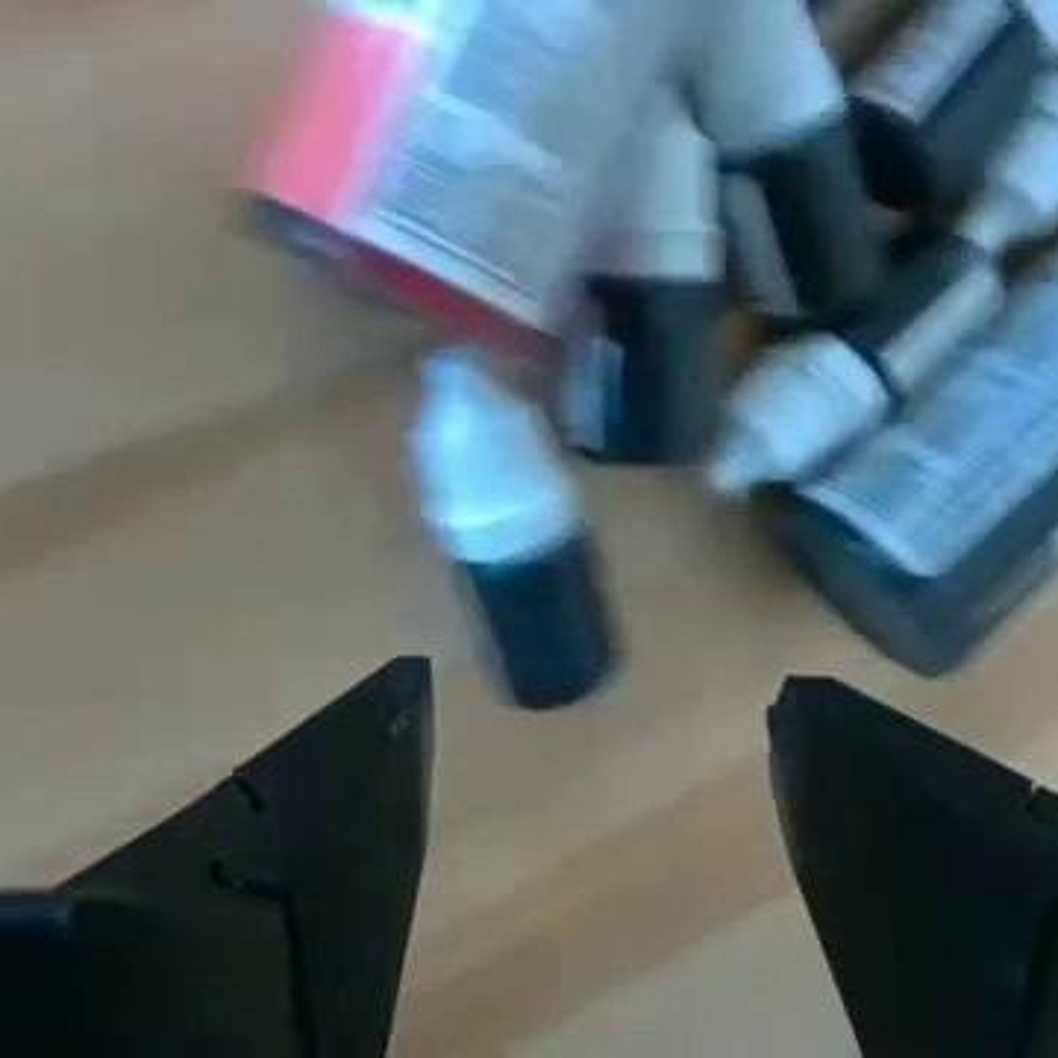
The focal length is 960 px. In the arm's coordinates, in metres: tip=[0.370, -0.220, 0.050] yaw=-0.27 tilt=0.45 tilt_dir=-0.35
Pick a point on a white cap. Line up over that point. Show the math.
White cap: at (498, 483)
Where the gripper would land: (556, 652)
Error right in the picture ≈ -0.006 m
Error up in the picture ≈ 0.023 m
Picture right, in the arm's axes = (cos(yaw), sin(yaw)) = (cos(-0.27), sin(-0.27)) = (0.964, -0.267)
Picture up, in the arm's axes = (-sin(yaw), cos(yaw)) = (0.267, 0.964)
Move = error right × picture right + error up × picture up = -0.006 × (0.964, -0.267) + 0.023 × (0.267, 0.964) = (0.000, 0.024) m
Target = tip + move = (0.370, -0.220) + (0.000, 0.024) = (0.370, -0.196) m
Length of the move = √(0.000² + 0.024²) = 0.024 m
Already lined up (within 0.02 m)? 0.024 ≥ 0.02, so no
